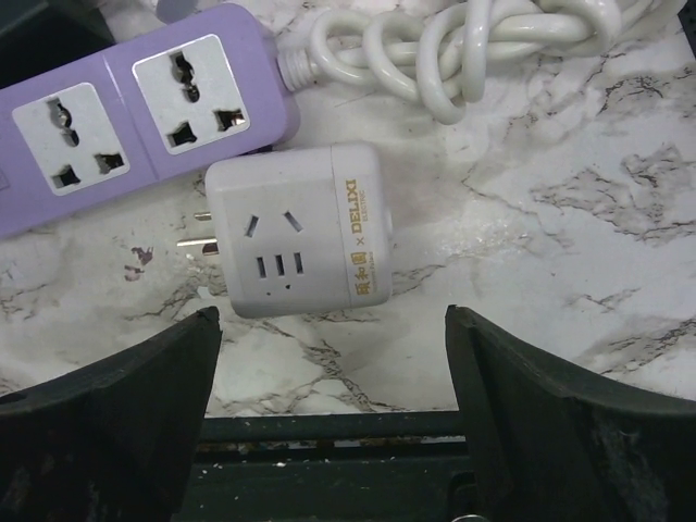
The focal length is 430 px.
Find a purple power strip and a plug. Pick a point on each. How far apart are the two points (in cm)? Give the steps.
Purple power strip: pixel (51, 179), depth ≈ 16.3 cm
Plug: pixel (300, 218), depth ≈ 14.6 cm
Offset in the image plane ≈ 10.0 cm
Depth offset = 16.3 - 14.6 = 1.7 cm
Total distance = sqrt(offset in the image plane^2 + depth offset^2) = sqrt(10.0^2 + 1.7^2) = 10.1 cm
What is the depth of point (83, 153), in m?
0.16
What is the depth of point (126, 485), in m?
0.09
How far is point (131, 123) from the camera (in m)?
0.16
